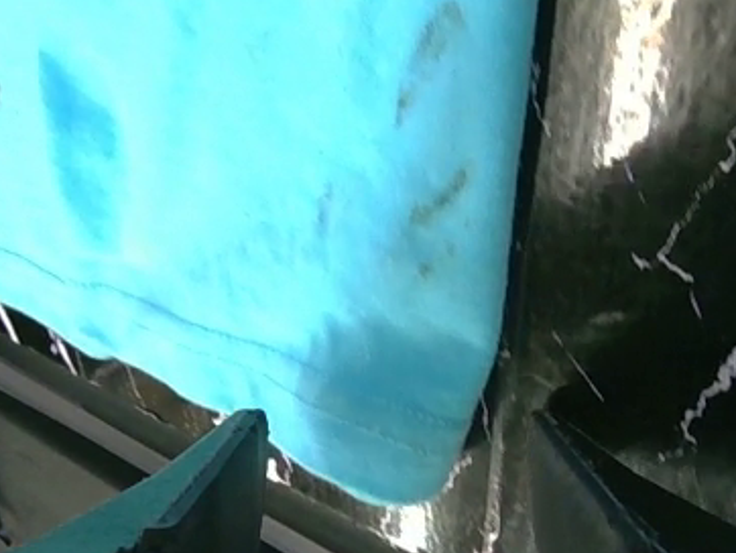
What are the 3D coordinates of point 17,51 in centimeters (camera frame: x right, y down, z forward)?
(-8.6, -5.5, 20.3)

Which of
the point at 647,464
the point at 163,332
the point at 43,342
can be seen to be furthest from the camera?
the point at 43,342

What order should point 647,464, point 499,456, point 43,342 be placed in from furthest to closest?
point 43,342
point 499,456
point 647,464

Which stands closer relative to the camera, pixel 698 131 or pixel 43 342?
pixel 698 131

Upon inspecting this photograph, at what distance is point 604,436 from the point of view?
0.460 ft

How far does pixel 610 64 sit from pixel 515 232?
0.108 feet

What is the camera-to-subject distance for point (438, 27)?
0.405ft

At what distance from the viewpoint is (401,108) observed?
134mm

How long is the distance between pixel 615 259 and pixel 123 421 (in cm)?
19.1

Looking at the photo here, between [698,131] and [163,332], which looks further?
[163,332]

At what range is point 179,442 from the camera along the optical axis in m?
0.246

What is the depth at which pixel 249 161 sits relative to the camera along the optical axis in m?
0.162

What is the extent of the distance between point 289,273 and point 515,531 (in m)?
0.072

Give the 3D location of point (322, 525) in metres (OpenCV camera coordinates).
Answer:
(-0.012, 0.067, 0.211)

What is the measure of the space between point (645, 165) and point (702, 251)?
15 mm

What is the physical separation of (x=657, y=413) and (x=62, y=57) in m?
0.151

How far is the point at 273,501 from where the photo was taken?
222mm

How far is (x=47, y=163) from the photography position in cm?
21.0

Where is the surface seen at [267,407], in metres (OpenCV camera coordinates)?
(-0.022, 0.029, 0.177)

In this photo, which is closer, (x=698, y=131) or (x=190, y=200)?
(x=698, y=131)

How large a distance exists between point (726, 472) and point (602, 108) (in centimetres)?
6.3

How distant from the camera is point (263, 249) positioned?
0.167 m

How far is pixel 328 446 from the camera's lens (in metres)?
0.168
